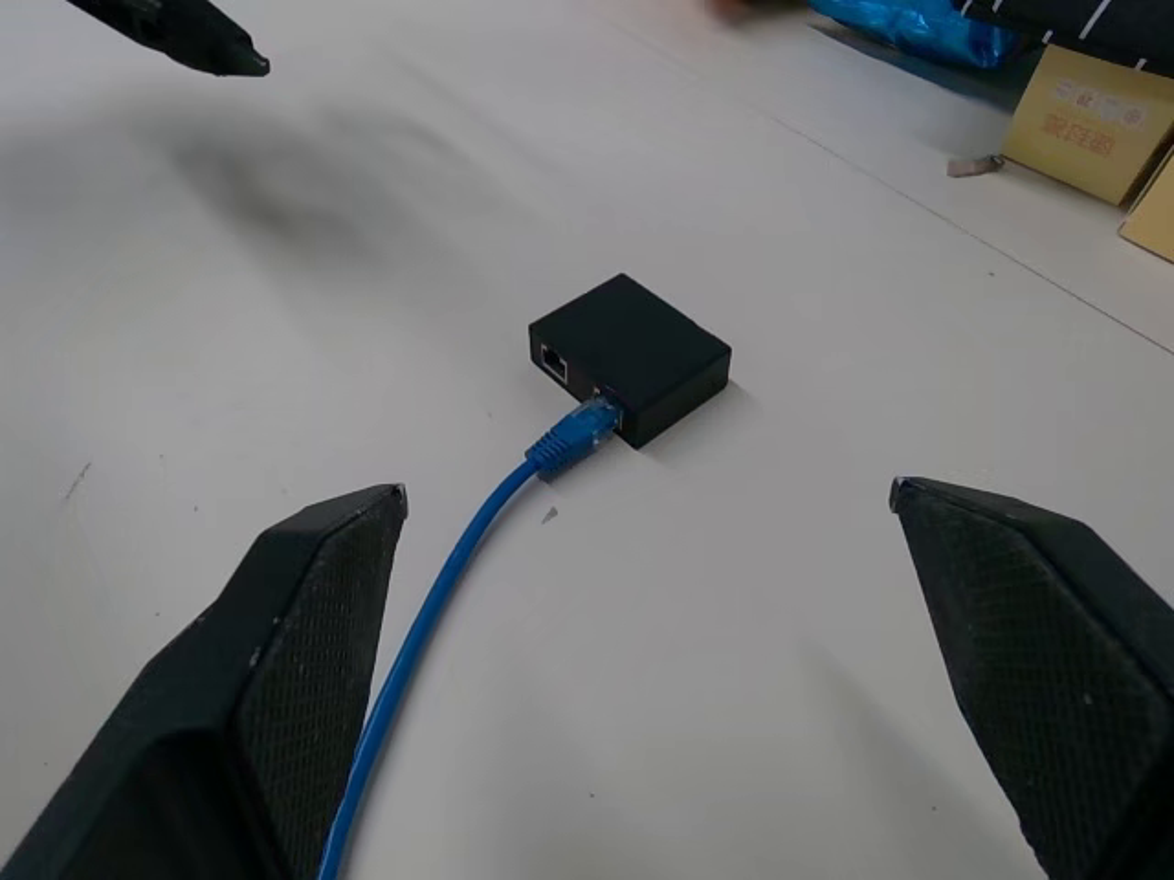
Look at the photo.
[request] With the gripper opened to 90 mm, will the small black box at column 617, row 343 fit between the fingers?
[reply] yes
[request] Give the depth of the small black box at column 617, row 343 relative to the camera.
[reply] 241 mm, roughly.
